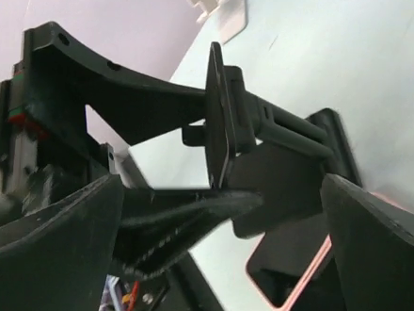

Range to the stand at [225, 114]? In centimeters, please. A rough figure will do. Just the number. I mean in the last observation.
18
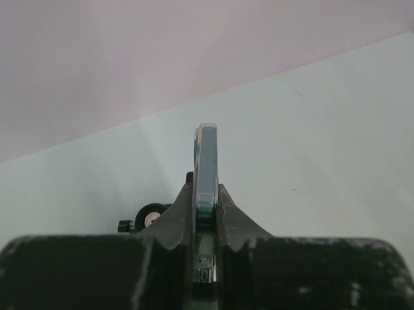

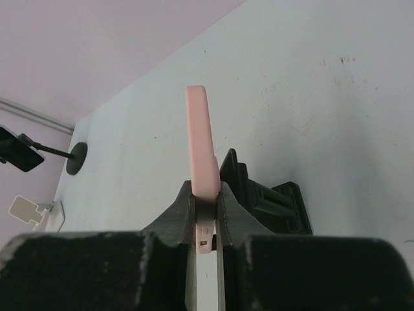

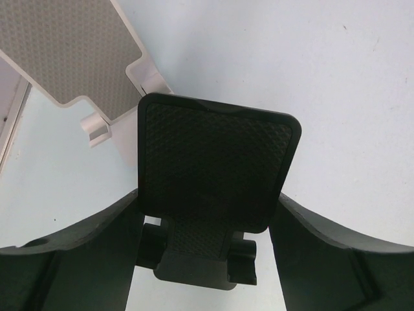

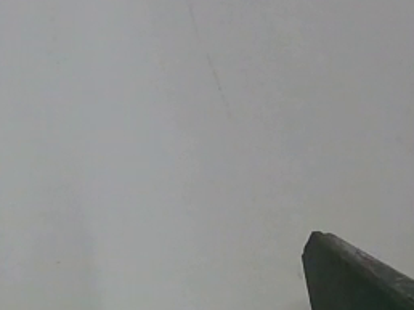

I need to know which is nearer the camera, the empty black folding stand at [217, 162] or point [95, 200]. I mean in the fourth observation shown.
empty black folding stand at [217, 162]
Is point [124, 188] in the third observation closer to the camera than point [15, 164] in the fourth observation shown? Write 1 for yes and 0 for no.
0
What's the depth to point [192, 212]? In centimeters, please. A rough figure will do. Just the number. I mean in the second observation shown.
11
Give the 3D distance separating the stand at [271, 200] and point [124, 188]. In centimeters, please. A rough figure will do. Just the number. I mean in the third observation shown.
41
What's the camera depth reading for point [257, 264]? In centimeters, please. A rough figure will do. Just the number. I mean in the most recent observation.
41
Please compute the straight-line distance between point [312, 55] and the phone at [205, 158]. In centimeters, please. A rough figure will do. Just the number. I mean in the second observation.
50
